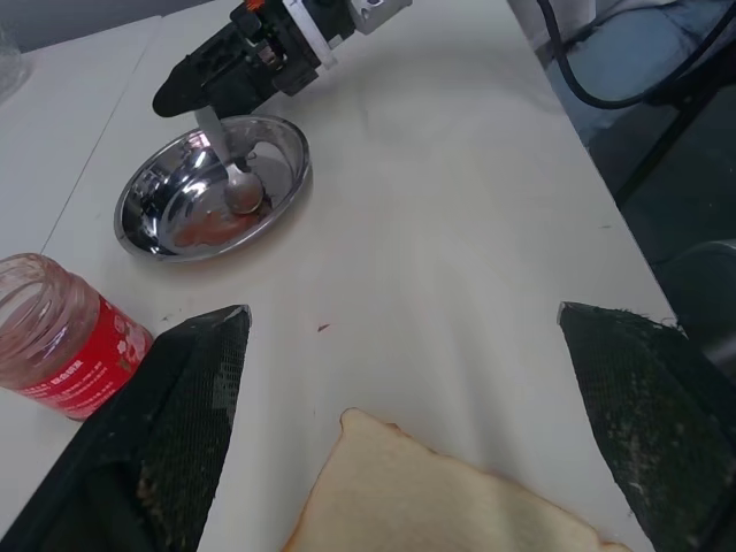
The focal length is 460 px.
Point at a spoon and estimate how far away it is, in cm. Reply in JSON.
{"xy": [244, 189], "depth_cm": 31.8}
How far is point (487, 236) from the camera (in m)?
0.255
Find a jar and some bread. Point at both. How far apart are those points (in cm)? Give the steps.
Jar: at (73, 350), depth ≈ 20.2 cm
Bread: at (386, 495), depth ≈ 18.5 cm
Difference across the image ≈ 15.1 cm
Depth difference = 20.2 - 18.5 = 1.7 cm
Distance = √(difference across the image² + depth difference²) = √(15.1² + 1.7²) = 15.2 cm
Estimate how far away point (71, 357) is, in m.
0.202
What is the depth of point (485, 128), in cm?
31.0
